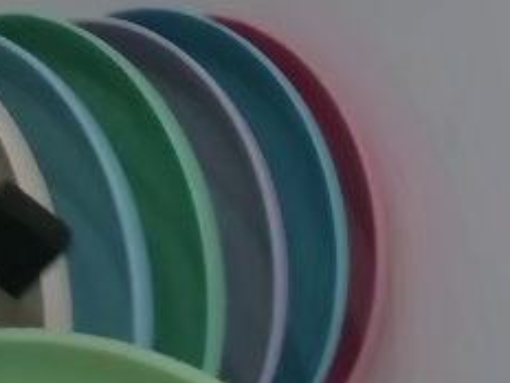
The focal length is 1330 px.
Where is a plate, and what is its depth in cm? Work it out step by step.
Location: (148, 137)
Edge pixels: (51, 20), (223, 340)
Span in pixels = sqrt((223 - 51)**2 + (340 - 20)**2) = 363 px
True span ~ 12.7 cm
Depth = focal length * true span / span in pixels = 1330 * 12.7 / 363 = 46.5 cm
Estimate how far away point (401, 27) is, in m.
0.498
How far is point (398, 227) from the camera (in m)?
0.516
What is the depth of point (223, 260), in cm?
43.9
